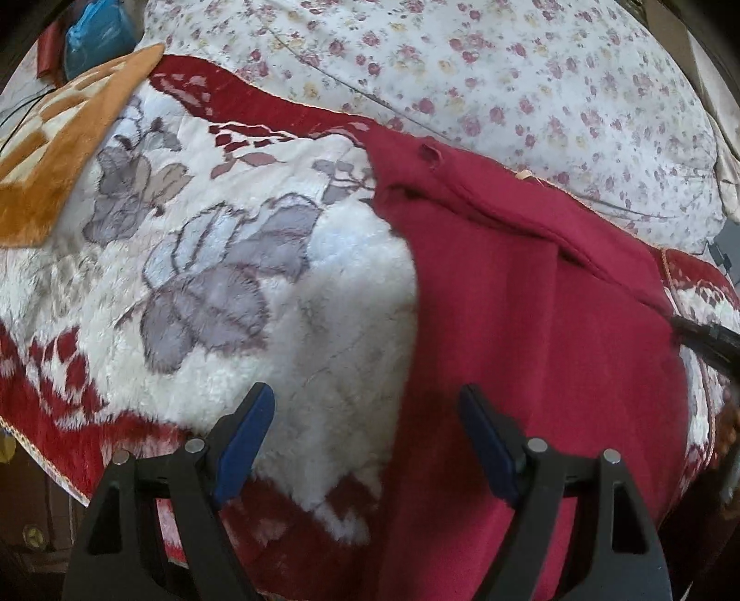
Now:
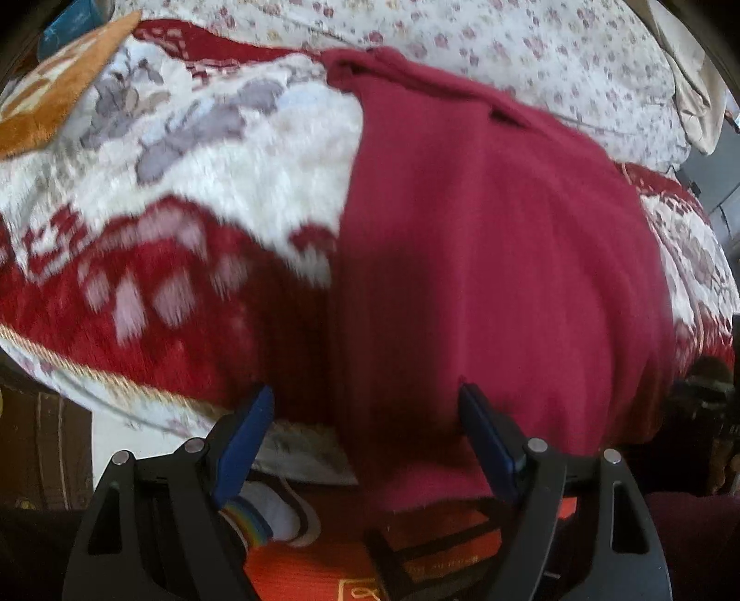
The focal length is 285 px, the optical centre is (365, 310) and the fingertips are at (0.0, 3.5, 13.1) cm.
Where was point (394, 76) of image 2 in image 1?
[456, 205]
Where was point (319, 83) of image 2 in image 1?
[363, 207]
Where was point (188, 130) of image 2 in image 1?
[199, 278]
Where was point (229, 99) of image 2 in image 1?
[250, 223]
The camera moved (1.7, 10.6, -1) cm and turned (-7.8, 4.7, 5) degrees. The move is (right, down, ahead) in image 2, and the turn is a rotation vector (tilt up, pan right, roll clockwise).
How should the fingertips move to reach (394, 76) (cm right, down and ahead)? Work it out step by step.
Same point in image 1: (456, 205)
Lens distortion: too large to triangulate
Estimated depth ~ 19.0 cm
Right of the camera ~ 2.6 cm
Down from the camera ~ -20.9 cm
From the fingertips = (right, down, depth) - fingertips = (2.6, -20.9, 19.0) - (0.0, 3.5, 13.1) = (2.6, -24.4, 5.9) cm
If I closed now, would that point be between the fingertips? no
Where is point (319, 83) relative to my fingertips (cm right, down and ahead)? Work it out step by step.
Same point in image 1: (363, 207)
Lens distortion: too large to triangulate
Estimated depth ~ 20.5 cm
Right of the camera ~ -4.4 cm
Down from the camera ~ -21.6 cm
From the fingertips = (right, down, depth) - fingertips = (-4.4, -21.6, 20.5) - (0.0, 3.5, 13.1) = (-4.4, -25.1, 7.4) cm
If I closed now, would that point be between the fingertips? no
